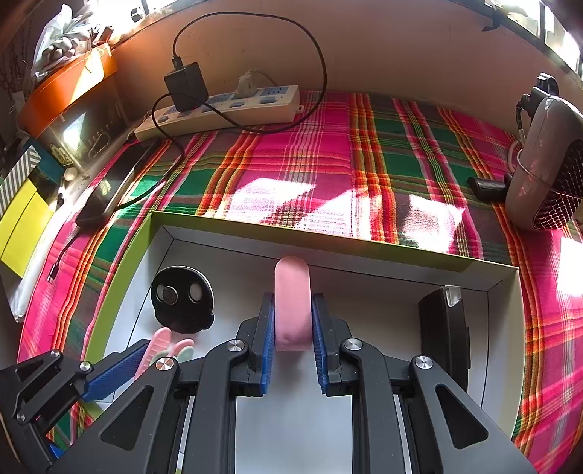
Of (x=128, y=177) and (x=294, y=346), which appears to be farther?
(x=128, y=177)

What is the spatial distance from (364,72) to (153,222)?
13.59 inches

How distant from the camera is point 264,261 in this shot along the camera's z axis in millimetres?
147

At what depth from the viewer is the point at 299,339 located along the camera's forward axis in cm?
10.1

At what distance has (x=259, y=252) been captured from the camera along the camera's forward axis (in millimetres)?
144

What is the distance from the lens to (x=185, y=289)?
118 millimetres

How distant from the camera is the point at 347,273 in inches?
5.33

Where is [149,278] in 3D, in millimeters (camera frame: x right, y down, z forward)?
(-103, 29, 143)

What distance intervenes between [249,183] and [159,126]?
0.660 feet

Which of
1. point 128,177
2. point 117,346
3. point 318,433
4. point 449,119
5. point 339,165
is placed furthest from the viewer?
point 449,119

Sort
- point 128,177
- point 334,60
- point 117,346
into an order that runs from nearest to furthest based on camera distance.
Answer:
1. point 117,346
2. point 128,177
3. point 334,60

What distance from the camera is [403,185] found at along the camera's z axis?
0.178 m

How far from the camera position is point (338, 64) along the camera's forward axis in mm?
275

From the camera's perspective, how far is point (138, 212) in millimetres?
197

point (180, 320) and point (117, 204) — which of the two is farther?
point (117, 204)

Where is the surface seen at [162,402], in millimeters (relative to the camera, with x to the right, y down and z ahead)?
(-37, 48, 46)

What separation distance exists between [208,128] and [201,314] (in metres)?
0.247

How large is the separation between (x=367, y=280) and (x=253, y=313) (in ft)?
0.231

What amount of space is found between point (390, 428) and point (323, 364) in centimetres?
3.5

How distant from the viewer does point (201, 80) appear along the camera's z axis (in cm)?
26.0

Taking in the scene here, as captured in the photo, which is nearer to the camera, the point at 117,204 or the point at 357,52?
the point at 117,204

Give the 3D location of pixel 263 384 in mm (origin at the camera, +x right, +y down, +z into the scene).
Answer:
(-9, 48, 64)

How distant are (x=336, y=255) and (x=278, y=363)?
0.221 feet
